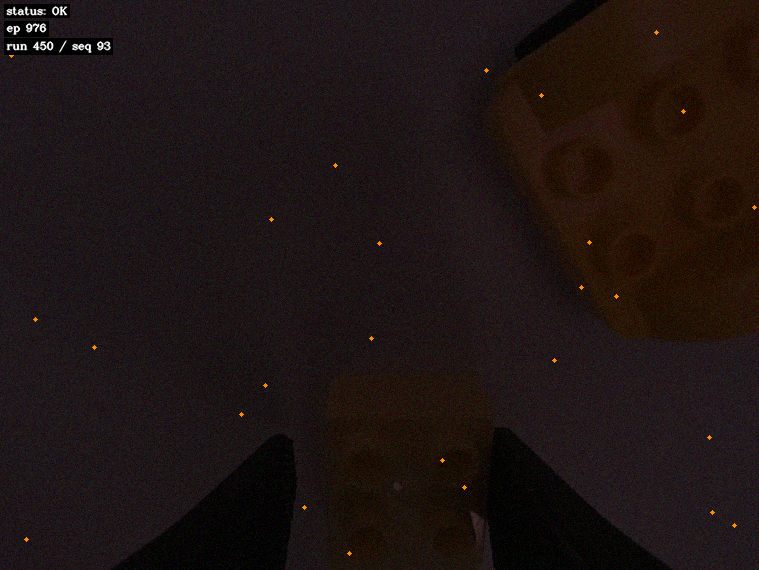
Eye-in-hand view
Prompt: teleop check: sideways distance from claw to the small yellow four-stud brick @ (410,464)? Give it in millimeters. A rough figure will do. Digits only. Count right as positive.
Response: 3

